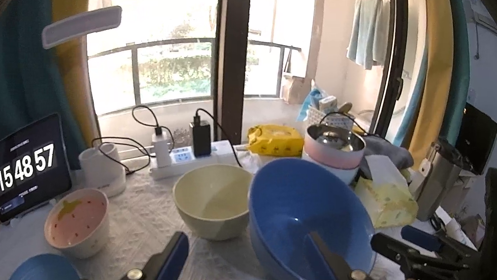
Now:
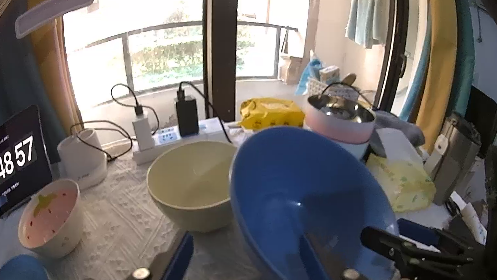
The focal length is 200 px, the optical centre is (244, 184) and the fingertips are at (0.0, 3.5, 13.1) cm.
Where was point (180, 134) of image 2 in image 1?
[194, 154]
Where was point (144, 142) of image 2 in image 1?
[163, 160]
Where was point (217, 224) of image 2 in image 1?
[232, 234]
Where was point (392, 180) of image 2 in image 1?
[377, 201]
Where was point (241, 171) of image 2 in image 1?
[255, 194]
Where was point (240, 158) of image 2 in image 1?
[255, 184]
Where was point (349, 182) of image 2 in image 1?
[339, 205]
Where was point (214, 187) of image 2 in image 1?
[230, 203]
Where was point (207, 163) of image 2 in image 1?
[222, 183]
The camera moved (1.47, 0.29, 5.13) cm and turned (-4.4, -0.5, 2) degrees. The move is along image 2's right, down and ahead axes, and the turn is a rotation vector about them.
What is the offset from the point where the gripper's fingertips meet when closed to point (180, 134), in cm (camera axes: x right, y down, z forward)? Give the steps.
In image 1: (194, 154)
Lens distortion: too large to triangulate
Depth by eye ≈ 33.6 cm
Right of the camera ≈ -11.5 cm
Down from the camera ≈ -9.0 cm
Offset = (right, down, depth) − fingertips = (-11.5, -9.0, 33.6) − (0.0, 3.5, 13.1) = (-11.5, -12.5, 20.5) cm
Between the fingers? no
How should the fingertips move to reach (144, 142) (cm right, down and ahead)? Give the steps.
In image 1: (163, 160)
Lens distortion: too large to triangulate
Depth by eye ≈ 30.3 cm
Right of the camera ≈ -16.9 cm
Down from the camera ≈ -7.1 cm
Offset = (right, down, depth) − fingertips = (-16.9, -7.1, 30.3) − (0.0, 3.5, 13.1) = (-16.9, -10.6, 17.2) cm
Between the fingers? no
